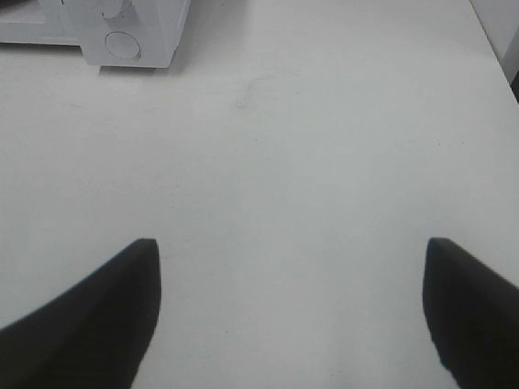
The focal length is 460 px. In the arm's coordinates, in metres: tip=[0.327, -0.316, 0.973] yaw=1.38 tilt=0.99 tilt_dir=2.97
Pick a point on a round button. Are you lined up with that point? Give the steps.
Round button: at (123, 45)
Where the gripper would land, going straight down: below the picture
Offset right in the picture ~ -0.180 m
Offset up in the picture ~ 0.334 m
Picture right, in the arm's axes = (cos(yaw), sin(yaw)) = (cos(1.38), sin(1.38)) = (0.190, 0.982)
Picture up, in the arm's axes = (-sin(yaw), cos(yaw)) = (-0.982, 0.190)
Move = offset right * picture right + offset up * picture up = -0.180 * (0.190, 0.982) + 0.334 * (-0.982, 0.190) = (-0.362, -0.113) m
New position = tip + move = (0.327, -0.316) + (-0.362, -0.113) = (-0.035, -0.429) m
Length of the move = sqrt((-0.362)**2 + (-0.113)**2) = 0.379 m
Lined up (within 0.02 m)? 0.379 >= 0.02, so no
